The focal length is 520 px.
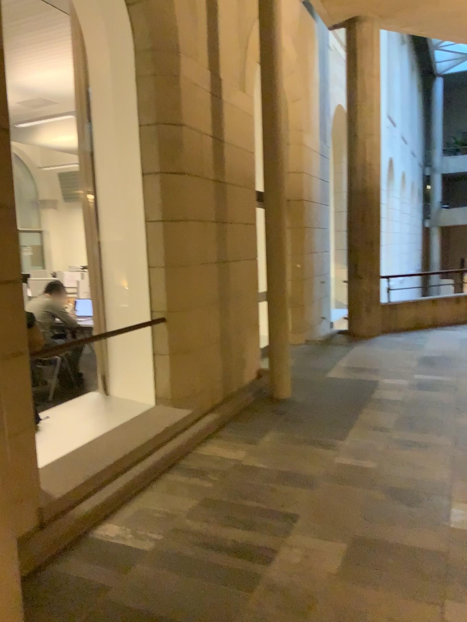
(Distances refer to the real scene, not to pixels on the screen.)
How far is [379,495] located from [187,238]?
2.55 m

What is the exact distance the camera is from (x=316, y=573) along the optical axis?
2340 millimetres

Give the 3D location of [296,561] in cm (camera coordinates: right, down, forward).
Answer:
(30, 121, 244)

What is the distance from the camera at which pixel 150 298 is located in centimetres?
445

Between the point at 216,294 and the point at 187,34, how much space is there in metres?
2.28

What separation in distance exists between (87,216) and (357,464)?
10.6 ft

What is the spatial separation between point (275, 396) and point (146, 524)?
222 centimetres

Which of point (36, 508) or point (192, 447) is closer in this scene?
point (36, 508)

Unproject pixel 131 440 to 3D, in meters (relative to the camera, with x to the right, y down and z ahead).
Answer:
(-0.74, 0.99, 3.76)

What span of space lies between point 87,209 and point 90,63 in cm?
128

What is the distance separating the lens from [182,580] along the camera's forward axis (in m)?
2.32

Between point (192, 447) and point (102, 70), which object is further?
point (102, 70)

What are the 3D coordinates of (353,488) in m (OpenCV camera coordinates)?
(0.73, 1.12, 3.13)

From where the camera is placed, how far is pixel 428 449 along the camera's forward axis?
3656 mm

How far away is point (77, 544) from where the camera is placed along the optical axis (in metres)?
2.65

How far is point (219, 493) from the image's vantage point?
10.3 ft

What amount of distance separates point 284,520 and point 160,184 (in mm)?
2787

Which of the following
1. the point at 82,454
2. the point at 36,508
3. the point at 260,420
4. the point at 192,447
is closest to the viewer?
the point at 36,508

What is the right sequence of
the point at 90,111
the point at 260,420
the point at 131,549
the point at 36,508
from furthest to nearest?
1. the point at 90,111
2. the point at 260,420
3. the point at 36,508
4. the point at 131,549

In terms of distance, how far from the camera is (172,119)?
4297 millimetres

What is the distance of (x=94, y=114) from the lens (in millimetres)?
4660

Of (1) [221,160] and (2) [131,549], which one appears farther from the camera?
(1) [221,160]

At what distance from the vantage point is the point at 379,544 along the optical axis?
255cm
